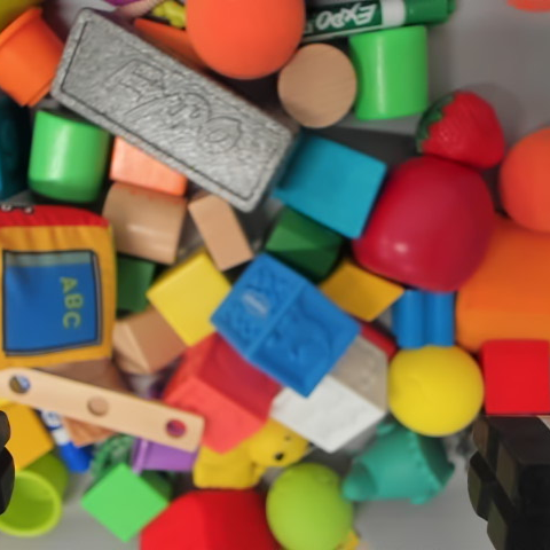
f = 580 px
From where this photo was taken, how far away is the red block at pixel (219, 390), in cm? 34.6 centimetres.
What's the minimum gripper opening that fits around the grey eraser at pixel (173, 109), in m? 0.049 metres.
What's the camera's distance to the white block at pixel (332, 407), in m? 0.357 metres.
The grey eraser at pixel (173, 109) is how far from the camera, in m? 0.303 metres.
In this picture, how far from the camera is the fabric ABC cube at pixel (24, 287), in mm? 286 millimetres.
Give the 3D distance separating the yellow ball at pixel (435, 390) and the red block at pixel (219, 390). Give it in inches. 5.3 inches.
